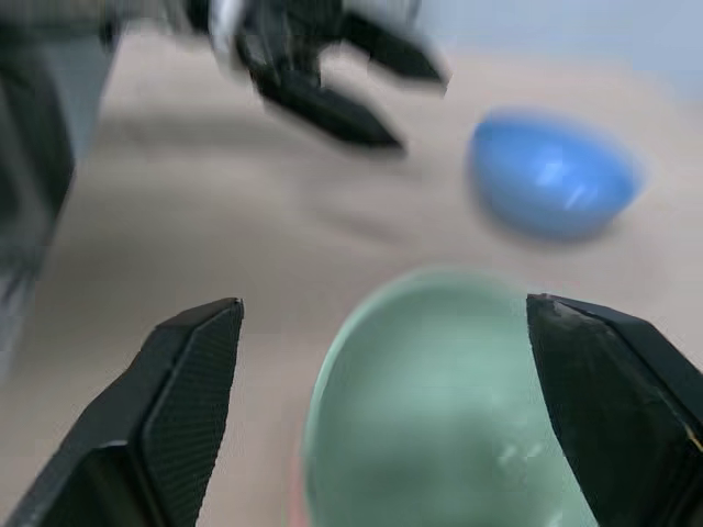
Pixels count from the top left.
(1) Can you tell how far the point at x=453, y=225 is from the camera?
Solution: About 12.3 inches.
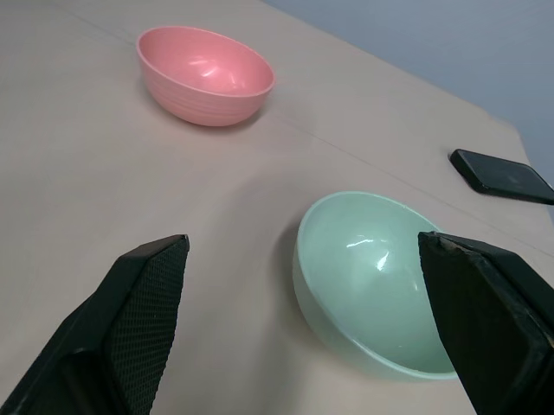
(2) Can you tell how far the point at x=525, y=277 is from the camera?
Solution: About 2.6 inches.
